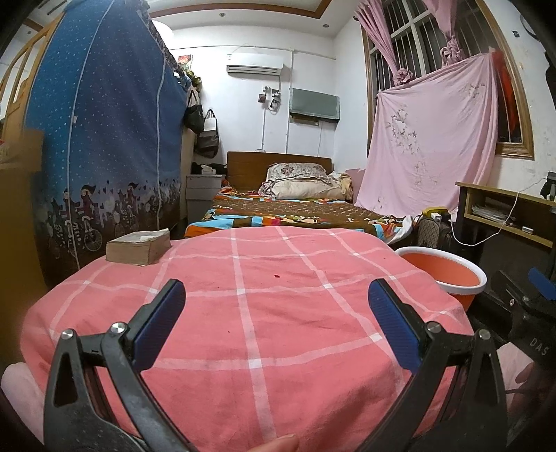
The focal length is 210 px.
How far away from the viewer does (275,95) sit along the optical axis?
103.35 inches

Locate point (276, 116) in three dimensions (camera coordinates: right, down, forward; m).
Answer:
(0.029, -1.449, 2.699)

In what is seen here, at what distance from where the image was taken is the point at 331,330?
6.84 inches

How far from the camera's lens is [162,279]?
0.786 ft

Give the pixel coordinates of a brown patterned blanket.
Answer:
(288, 209)

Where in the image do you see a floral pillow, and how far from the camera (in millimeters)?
[297,173], 2396 millimeters

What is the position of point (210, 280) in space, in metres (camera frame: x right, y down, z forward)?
(-0.080, 0.073, 0.252)

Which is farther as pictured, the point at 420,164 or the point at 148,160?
the point at 420,164

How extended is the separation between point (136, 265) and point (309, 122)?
299.1cm

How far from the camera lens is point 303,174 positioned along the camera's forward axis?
93.60 inches

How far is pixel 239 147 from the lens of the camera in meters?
2.724

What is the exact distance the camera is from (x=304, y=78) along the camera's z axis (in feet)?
8.610

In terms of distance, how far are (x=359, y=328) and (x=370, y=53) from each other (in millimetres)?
2750

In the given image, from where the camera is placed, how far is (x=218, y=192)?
2321mm

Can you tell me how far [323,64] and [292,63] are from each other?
496mm

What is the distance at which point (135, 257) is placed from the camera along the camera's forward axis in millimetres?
285

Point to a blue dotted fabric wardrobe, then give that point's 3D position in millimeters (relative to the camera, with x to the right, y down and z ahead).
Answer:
(104,139), at (-719, -349, 643)

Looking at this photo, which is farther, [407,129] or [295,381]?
[407,129]

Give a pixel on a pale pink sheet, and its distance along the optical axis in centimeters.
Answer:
[431,139], 116.9 centimeters

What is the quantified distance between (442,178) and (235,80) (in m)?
2.768

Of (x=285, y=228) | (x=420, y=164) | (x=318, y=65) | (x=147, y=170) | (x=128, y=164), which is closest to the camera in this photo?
(x=285, y=228)
